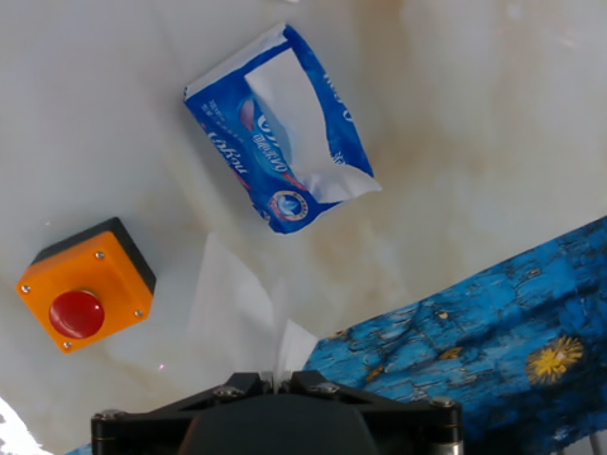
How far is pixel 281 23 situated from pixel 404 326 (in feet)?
1.01

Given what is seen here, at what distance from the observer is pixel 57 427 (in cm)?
56.7

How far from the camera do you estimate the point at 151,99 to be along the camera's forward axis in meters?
0.45

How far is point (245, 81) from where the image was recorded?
0.41m

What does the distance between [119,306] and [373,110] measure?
26.0cm

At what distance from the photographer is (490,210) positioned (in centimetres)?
52.7

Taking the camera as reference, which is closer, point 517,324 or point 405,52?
point 405,52

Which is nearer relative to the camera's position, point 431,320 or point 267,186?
point 267,186

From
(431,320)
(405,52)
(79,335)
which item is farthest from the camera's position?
(431,320)

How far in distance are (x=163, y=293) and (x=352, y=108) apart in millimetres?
237

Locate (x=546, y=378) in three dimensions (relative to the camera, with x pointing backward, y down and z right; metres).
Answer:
(-0.615, 0.160, 0.257)

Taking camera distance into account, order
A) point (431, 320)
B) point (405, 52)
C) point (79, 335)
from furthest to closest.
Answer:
point (431, 320) > point (405, 52) > point (79, 335)

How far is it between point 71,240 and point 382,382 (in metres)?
0.34

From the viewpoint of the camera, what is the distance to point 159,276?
0.51 metres

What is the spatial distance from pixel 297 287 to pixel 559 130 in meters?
0.27

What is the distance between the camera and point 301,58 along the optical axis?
423mm

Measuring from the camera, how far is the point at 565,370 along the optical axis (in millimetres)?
614

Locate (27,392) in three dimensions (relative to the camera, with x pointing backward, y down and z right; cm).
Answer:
(-54.5, 16.0, -26.9)

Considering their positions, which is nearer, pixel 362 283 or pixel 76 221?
pixel 76 221

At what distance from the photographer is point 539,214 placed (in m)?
0.54

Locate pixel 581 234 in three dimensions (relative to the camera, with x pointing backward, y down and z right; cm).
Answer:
(-54.9, 0.7, 26.0)

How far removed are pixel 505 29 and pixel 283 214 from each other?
22.8 cm

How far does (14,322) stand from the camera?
51.4 centimetres
